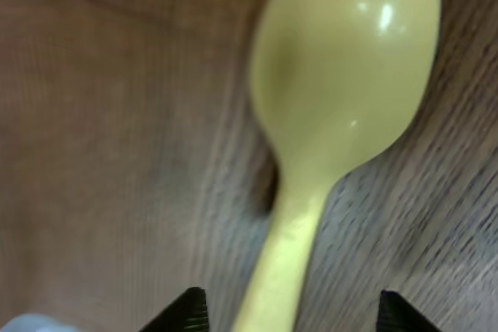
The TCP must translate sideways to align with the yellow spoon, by 1 centimetre right.
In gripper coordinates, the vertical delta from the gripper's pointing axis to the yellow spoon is 6 centimetres up.
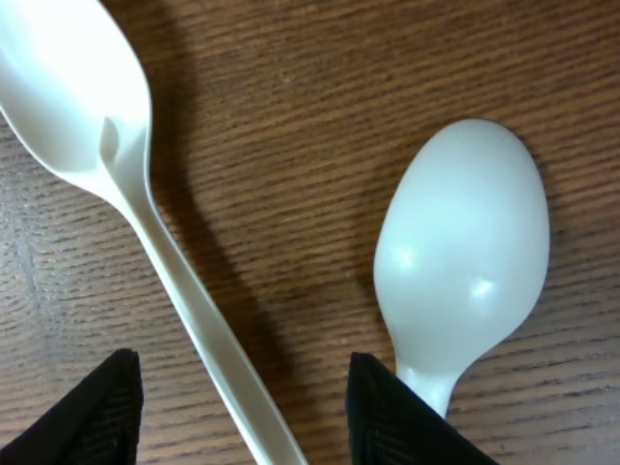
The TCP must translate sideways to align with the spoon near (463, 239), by 4 centimetres right.
